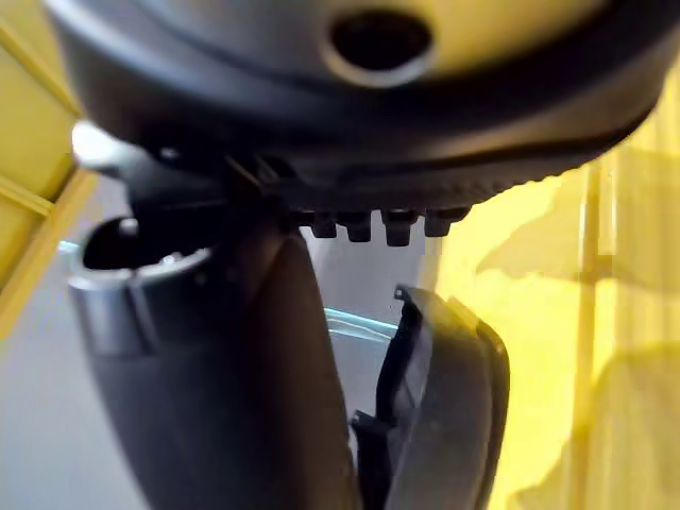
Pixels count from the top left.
Which lies at the greater depth: the point at x=312, y=371 or the point at x=403, y=400?
Answer:
the point at x=403, y=400
Is the point at x=301, y=268 nearer the camera than the point at x=185, y=318 is? Yes or no?
Answer:
no
Checking: how far is the point at x=145, y=177 from my camera right now? Answer in centimeters. No need to be exact.
Answer:
roughly 6 centimetres
how far away is the point at x=303, y=418 from the camera in this shot
Answer in centimeters. No need to be exact.
Answer:
roughly 7 centimetres
please estimate depth for the point at x=305, y=447
Answer in centimeters. No need to be exact.
Answer:
roughly 7 centimetres
